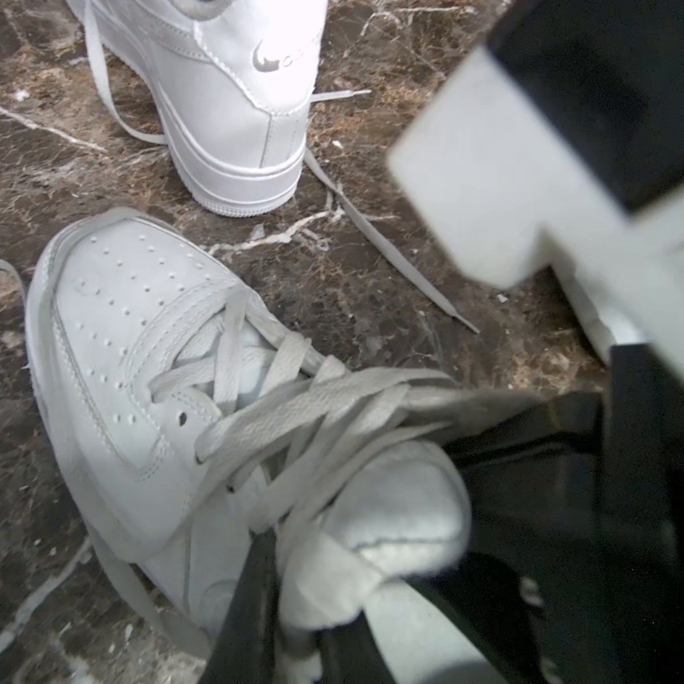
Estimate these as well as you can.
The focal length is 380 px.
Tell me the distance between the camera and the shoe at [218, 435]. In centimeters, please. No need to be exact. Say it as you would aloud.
eleven centimetres

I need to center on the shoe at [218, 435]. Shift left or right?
left

